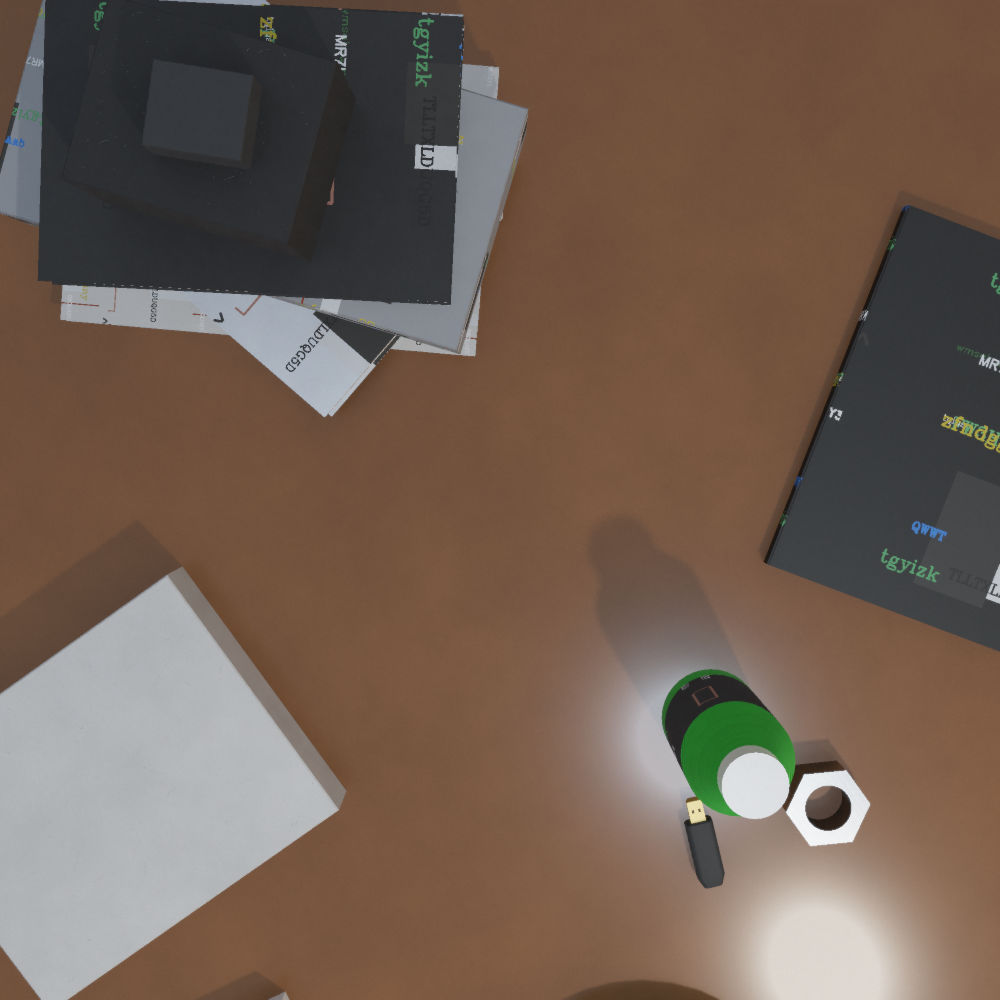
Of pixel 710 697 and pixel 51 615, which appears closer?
pixel 710 697

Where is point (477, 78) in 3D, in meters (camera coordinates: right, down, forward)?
(-0.012, -0.216, 0.706)

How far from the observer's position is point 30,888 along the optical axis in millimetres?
713

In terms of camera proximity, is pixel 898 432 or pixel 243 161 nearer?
pixel 243 161

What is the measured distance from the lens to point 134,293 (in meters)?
0.715

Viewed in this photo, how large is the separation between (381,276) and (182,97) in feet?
0.414

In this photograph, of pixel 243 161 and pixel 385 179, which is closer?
pixel 243 161

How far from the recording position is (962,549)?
72.6 cm

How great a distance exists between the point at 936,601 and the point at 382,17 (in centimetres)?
40.7

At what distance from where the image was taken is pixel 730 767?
61.1cm

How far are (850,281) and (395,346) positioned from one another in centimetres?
24.2

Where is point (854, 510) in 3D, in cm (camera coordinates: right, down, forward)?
(18.6, 0.6, 72.5)

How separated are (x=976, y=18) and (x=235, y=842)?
1.884 feet

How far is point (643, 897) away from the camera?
751 mm

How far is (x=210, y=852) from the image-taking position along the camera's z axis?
712 mm

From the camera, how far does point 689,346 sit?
2.390ft

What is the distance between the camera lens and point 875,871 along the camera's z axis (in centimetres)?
74.9
